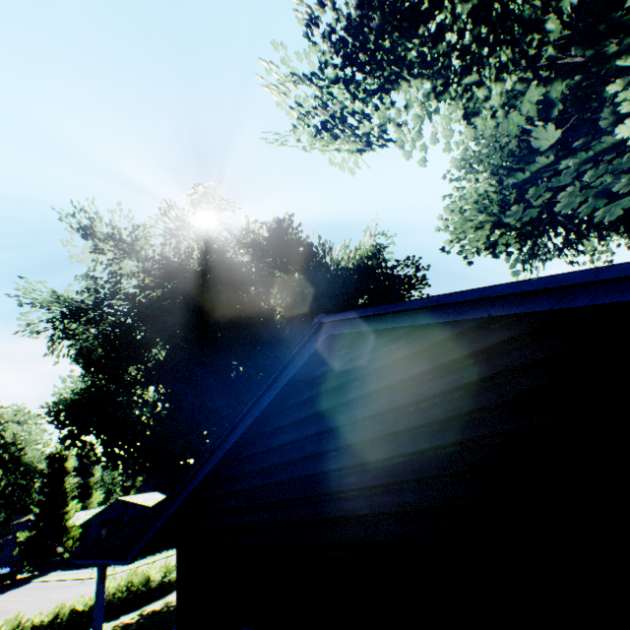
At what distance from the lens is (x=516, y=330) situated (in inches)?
105

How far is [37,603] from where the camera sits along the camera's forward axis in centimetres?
2250

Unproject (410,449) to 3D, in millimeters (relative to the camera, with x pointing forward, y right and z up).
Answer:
(3123, 952, -1332)

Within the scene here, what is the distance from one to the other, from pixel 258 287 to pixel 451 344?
1851cm

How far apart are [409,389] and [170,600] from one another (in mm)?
20977

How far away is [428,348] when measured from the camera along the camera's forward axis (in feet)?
10.5

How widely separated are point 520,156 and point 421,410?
13.0m

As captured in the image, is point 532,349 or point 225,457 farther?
point 225,457

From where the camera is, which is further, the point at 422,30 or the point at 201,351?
the point at 201,351

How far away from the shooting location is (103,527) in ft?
139

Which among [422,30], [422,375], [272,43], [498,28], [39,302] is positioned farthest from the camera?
[39,302]

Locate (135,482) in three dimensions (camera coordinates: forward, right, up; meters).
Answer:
(75.56, -43.09, -40.26)

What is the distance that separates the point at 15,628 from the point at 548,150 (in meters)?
27.9

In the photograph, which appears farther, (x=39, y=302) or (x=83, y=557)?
(x=39, y=302)

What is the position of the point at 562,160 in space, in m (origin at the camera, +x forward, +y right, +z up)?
(9.88, 7.76, 4.83)

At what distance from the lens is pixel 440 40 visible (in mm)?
8242

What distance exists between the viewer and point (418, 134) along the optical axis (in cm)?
996

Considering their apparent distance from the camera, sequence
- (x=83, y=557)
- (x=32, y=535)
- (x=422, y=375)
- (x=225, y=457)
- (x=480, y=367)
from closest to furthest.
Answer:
1. (x=480, y=367)
2. (x=422, y=375)
3. (x=225, y=457)
4. (x=83, y=557)
5. (x=32, y=535)

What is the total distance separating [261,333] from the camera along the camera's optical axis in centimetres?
1881

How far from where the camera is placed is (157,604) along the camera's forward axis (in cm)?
1617

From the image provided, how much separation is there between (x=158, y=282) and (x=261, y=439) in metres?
18.6

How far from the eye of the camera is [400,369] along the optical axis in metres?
3.37

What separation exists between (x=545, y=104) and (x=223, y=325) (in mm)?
17369
